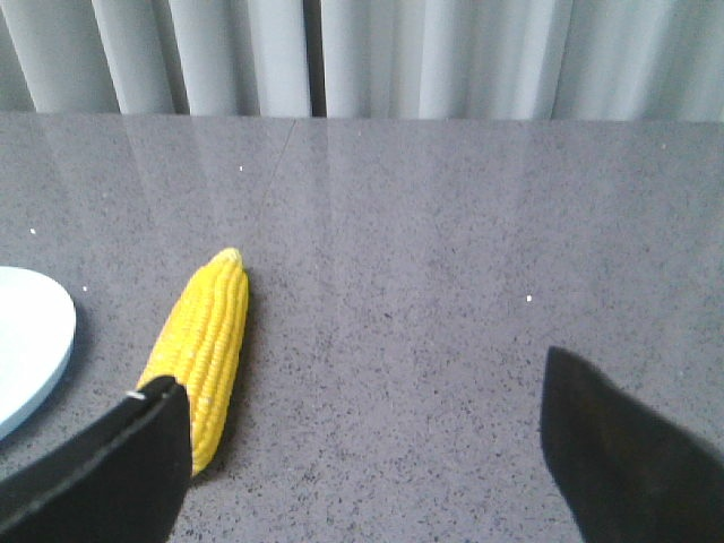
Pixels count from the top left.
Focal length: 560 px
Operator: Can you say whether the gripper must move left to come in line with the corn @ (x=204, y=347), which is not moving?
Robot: yes
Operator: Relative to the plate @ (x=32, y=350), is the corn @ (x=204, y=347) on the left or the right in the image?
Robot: right
